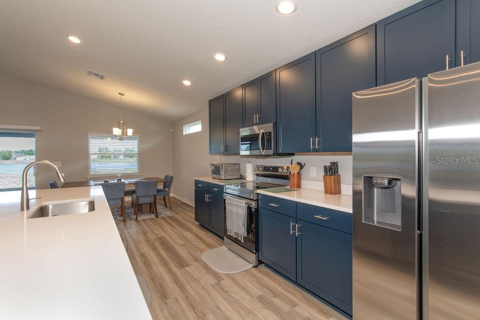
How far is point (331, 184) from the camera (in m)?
2.409
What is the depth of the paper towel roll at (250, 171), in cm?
370.4
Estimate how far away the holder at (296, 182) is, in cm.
298.2
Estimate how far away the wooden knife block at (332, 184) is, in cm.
247.1
